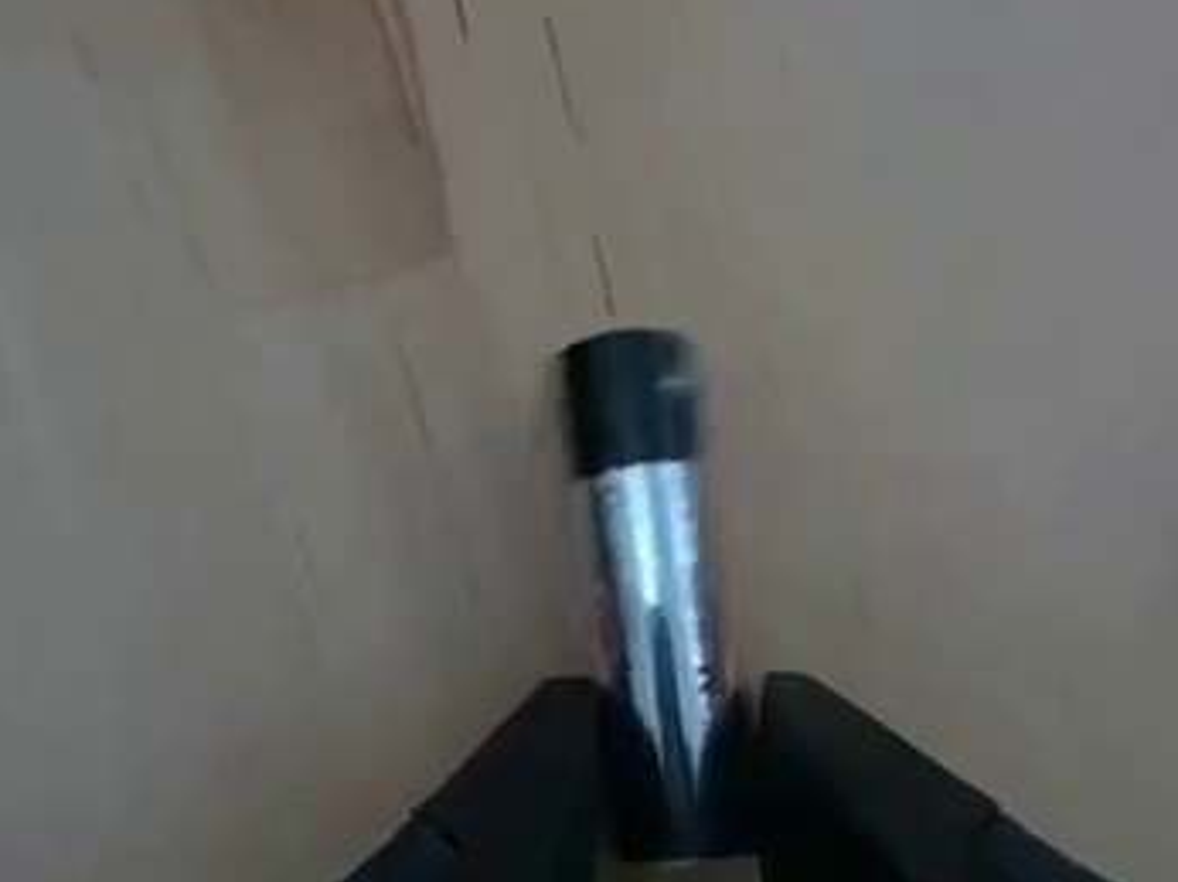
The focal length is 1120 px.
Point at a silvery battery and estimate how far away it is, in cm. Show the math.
Position in the image: (675, 723)
Edges: (632, 330), (687, 858)
Size in the image = sqrt((687 - 632)^2 + (858 - 330)^2) = 531 px
True size: about 4.3 cm
Distance from the camera = focal length * true size / size in the image = 1120 * 4.3 / 531 = 9.1 cm
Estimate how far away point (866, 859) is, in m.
0.07
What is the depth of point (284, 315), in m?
0.11
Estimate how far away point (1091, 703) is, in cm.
10.6
